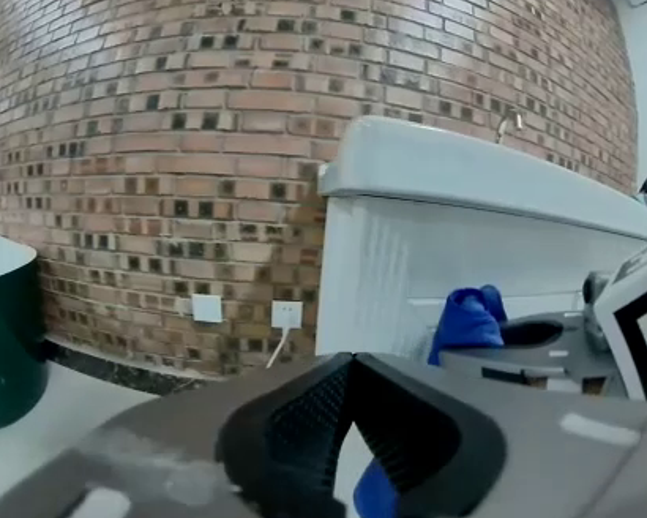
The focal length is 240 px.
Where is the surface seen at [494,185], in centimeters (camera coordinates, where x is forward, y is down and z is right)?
(14.3, -5.2, 12.5)

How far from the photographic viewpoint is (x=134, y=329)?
72.1cm

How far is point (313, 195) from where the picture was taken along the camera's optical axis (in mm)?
634

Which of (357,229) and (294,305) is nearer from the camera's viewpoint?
(357,229)

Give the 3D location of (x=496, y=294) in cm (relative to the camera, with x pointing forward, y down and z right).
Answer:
(17.8, 3.5, 15.0)

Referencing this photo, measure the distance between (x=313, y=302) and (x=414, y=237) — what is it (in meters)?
0.556

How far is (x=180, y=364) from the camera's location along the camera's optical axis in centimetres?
76.0

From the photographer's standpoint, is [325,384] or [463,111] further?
[463,111]

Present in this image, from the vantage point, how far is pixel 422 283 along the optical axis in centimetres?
20.6

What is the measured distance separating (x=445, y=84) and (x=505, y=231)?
644mm

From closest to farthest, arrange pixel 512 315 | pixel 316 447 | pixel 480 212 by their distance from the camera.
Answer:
pixel 316 447, pixel 480 212, pixel 512 315

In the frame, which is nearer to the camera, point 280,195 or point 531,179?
point 531,179

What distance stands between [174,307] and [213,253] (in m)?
0.236

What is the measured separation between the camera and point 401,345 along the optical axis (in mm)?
222

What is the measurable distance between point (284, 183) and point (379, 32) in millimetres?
541

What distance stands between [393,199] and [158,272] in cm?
75.4

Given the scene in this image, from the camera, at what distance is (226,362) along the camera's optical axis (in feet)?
2.502

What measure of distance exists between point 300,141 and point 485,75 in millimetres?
660

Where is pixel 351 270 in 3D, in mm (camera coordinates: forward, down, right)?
(205, 10, 24)

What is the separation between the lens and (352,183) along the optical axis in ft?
0.488

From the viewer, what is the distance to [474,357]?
14.4cm

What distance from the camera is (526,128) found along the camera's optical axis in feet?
1.946

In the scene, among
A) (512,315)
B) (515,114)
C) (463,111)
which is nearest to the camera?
(512,315)
